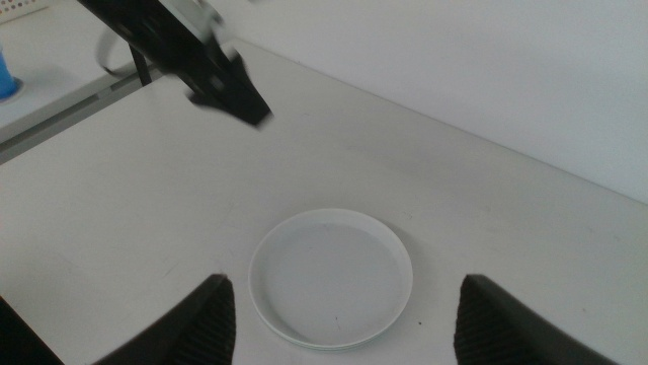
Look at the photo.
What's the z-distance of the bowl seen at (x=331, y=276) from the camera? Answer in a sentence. The camera's distance to the bowl seen at (x=331, y=276) comes out to 21.1 inches.
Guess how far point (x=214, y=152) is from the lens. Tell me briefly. Looking through the camera, point (x=214, y=152) is about 27.6 inches away.
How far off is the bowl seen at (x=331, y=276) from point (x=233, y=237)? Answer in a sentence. From point (x=233, y=237) to the bowl seen at (x=331, y=276) it is 5.5 inches.
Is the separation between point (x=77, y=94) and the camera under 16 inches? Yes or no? no
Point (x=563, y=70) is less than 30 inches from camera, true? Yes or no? yes
